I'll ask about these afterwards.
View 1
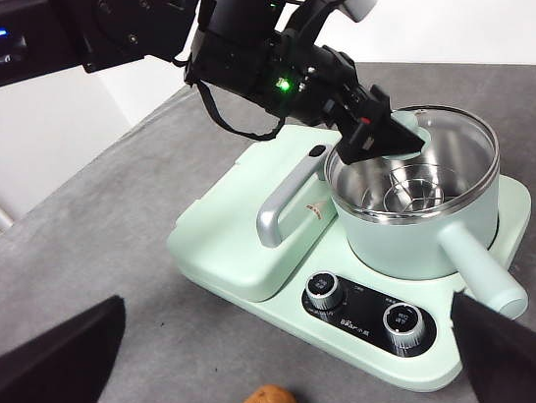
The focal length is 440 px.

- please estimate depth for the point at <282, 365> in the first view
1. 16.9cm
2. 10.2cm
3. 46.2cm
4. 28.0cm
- 3.
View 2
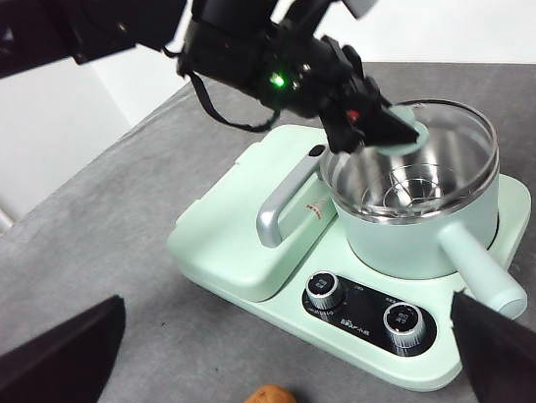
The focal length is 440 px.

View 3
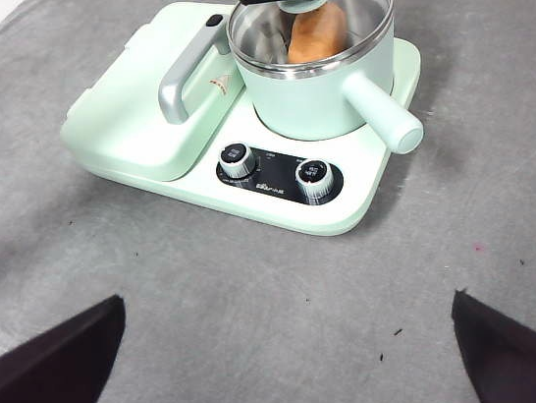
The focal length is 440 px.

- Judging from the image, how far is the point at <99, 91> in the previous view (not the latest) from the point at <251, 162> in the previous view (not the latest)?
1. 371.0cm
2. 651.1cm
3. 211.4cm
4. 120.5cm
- 4.
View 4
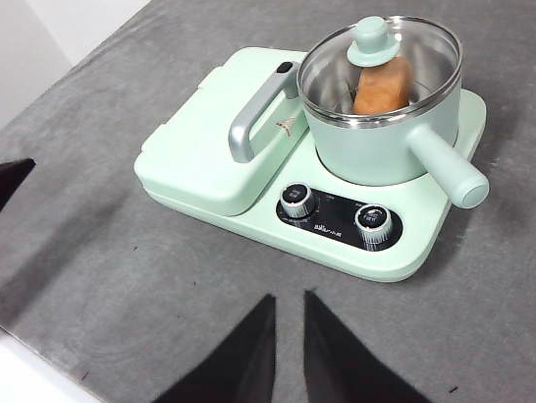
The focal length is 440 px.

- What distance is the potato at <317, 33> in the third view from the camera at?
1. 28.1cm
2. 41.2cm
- 2.
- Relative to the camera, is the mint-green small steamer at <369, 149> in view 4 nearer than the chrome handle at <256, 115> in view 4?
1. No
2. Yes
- 2.
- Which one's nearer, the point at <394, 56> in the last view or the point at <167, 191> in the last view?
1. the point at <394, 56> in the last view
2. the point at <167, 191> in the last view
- 1.
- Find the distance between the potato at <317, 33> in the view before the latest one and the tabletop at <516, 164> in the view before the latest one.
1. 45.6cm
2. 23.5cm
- 2.
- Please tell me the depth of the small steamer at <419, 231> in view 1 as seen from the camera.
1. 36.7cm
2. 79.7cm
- 1.
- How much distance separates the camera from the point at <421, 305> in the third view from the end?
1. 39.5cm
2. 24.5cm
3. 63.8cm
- 1.
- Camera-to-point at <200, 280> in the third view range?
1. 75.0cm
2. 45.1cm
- 2.
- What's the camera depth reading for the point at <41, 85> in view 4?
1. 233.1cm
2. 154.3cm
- 2.
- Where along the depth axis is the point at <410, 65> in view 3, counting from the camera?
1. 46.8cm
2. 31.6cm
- 1.
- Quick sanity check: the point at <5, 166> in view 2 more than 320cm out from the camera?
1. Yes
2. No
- 2.
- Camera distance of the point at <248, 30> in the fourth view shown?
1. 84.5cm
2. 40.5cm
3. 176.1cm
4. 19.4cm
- 1.
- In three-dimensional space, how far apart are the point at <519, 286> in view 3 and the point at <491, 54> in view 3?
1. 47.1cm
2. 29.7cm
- 2.
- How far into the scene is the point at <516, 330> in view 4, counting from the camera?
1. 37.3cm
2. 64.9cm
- 1.
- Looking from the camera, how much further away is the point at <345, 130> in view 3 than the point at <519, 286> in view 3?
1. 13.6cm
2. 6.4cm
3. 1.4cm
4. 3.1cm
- 2.
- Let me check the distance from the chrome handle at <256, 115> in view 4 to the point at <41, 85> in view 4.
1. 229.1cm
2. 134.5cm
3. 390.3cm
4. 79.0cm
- 2.
